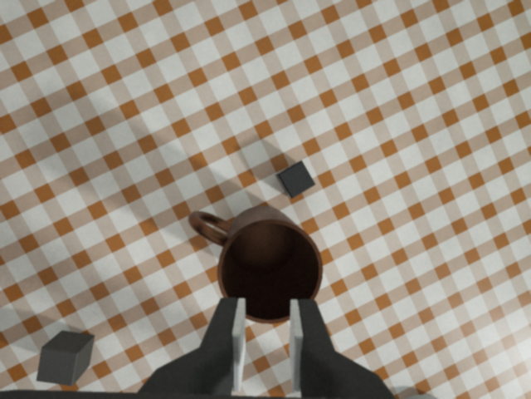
> Q: fingertip offset to the cube near <295, 179> in gripper frame?
Right: 2.5 cm / up: 1.3 cm / forward: 19.8 cm
> Tell me whether the jaws would still fall short of the mug once pushed 37 cm along their axis. (yes/no)
No
> The spot at <17, 336> or the cube near <65, 357>: which one is nearer the fingertips?
The cube near <65, 357>
